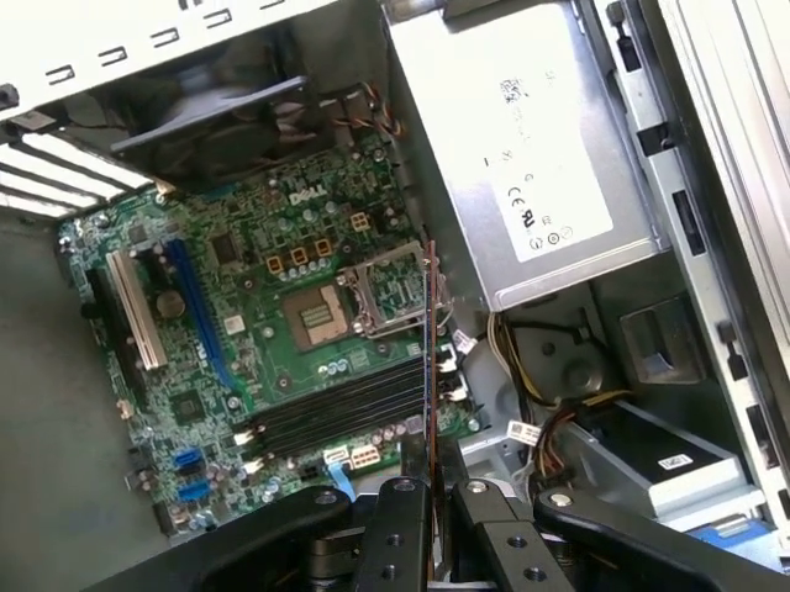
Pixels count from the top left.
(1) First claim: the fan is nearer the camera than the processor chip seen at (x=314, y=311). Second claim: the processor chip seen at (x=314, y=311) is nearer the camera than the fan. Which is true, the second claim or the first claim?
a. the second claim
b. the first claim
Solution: b. the first claim
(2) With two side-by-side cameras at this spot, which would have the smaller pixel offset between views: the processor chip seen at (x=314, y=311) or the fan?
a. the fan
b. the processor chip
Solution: b. the processor chip
